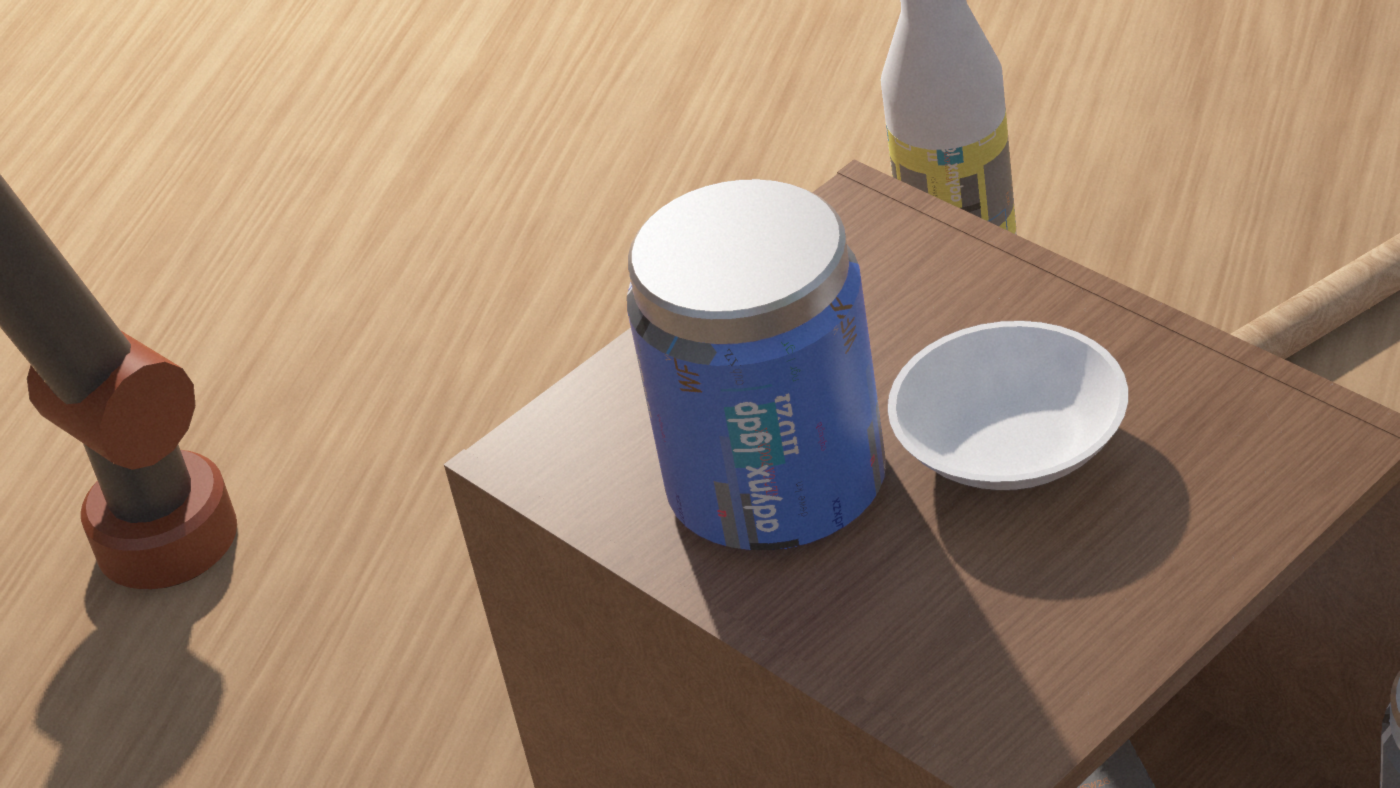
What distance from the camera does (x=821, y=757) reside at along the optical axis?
0.967 metres

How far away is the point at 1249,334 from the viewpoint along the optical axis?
1.351m

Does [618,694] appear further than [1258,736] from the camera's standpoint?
No

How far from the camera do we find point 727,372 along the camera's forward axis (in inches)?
37.02

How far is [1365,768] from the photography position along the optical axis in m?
1.132

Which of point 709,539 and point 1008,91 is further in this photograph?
point 1008,91

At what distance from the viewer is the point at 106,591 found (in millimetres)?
1369

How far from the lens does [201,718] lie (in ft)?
4.245

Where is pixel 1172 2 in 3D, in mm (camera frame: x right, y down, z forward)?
(277, -230, 1617)

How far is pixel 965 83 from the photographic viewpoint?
1.331 metres

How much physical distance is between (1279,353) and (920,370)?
376 mm

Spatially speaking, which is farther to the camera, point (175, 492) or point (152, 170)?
point (152, 170)

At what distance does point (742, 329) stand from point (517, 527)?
0.160 meters

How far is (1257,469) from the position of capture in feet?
3.277

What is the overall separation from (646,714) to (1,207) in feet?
1.255

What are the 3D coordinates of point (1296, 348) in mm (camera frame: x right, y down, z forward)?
(295, -22, 1360)

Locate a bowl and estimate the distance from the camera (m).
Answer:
[1008,404], 1.038 m

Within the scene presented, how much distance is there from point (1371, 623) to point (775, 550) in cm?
24.7
